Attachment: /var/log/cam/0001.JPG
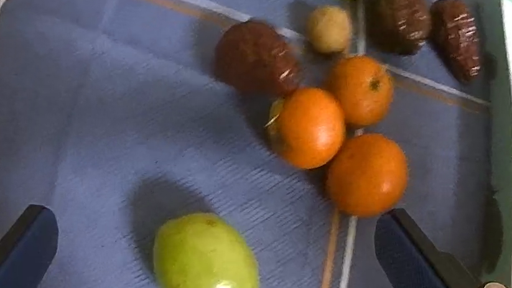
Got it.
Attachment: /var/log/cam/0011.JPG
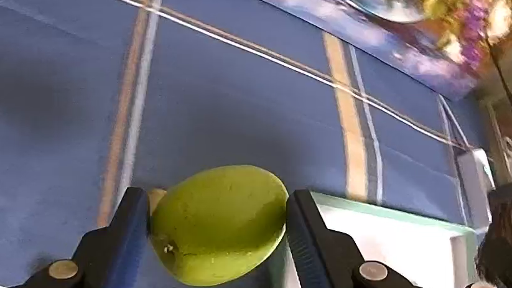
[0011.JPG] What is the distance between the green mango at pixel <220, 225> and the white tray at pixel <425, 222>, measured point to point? roughly 31.1 centimeters
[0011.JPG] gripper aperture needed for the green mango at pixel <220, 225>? Something like 4.7 centimeters.
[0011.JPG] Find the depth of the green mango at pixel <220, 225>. Somewhere near 11.1 centimeters.
